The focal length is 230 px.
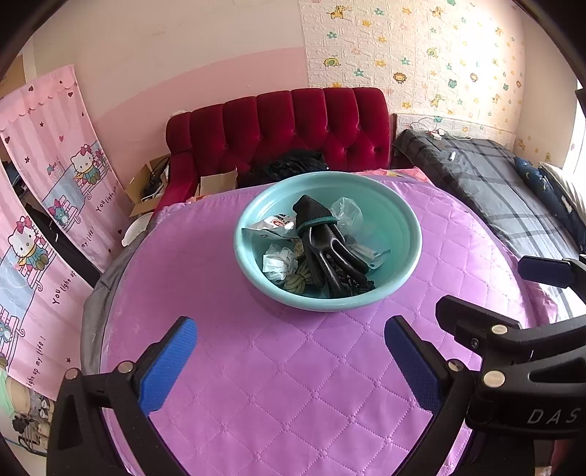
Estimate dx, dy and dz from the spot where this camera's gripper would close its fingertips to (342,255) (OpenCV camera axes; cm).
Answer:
(7.6, -3.3, 18.0)

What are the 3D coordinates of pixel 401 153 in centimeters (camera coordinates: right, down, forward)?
(73.1, -64.8, 122.3)

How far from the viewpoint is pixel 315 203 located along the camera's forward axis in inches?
12.53

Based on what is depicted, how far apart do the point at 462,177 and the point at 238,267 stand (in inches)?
44.91

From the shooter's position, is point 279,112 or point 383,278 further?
point 279,112

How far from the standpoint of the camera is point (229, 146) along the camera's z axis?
42.07 inches

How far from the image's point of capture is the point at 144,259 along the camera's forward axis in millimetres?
429

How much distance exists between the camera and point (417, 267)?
34.6 cm

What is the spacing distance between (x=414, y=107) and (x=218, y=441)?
5.751 feet

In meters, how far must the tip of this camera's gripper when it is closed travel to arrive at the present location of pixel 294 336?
0.198

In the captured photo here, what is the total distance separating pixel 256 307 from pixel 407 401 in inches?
10.45

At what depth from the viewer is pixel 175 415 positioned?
0.236 meters

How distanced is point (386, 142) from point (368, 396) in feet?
4.164

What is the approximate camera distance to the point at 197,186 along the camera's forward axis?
43.66 inches

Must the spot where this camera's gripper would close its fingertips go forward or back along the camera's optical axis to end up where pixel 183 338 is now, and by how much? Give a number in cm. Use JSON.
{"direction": "back", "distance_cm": 3.3}

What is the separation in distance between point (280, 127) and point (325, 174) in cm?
82.3

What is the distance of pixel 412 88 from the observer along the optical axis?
38.51 inches

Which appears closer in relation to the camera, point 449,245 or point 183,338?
point 183,338

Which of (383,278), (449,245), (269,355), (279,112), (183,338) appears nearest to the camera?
(183,338)

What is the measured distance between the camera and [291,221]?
32.8cm

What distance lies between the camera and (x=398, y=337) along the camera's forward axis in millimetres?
94

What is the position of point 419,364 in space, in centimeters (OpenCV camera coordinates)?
(5.3, 4.5, 7.2)

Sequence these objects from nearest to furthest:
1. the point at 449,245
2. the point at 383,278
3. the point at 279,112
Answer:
1. the point at 383,278
2. the point at 449,245
3. the point at 279,112

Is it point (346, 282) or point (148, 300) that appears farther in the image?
point (148, 300)

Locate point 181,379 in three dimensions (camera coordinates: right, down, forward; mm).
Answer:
(-162, 190, 274)

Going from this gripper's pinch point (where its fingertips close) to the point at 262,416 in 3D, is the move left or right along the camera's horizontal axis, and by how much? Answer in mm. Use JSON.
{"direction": "left", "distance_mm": 34}

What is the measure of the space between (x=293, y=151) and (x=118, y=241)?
1264 mm
